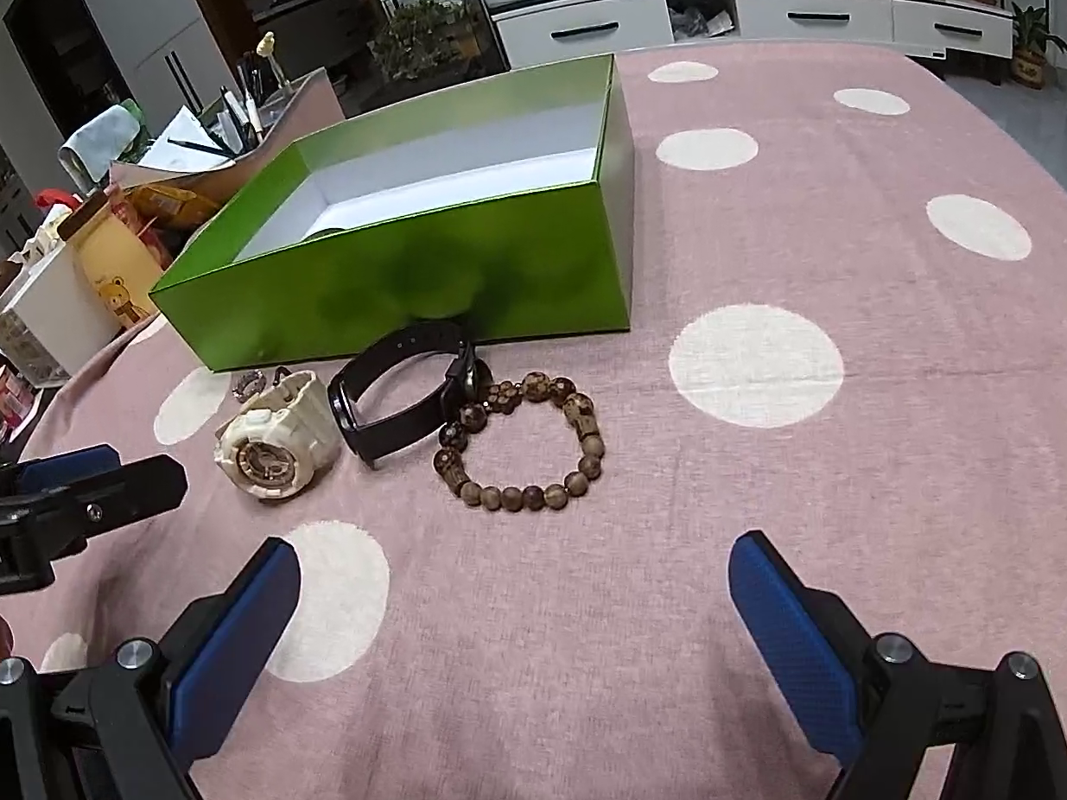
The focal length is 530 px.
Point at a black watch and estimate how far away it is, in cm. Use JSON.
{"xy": [436, 337], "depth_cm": 24.9}
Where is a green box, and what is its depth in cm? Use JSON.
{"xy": [508, 176], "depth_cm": 36.9}
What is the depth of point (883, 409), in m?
0.166
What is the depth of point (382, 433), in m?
0.207
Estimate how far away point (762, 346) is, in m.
0.204
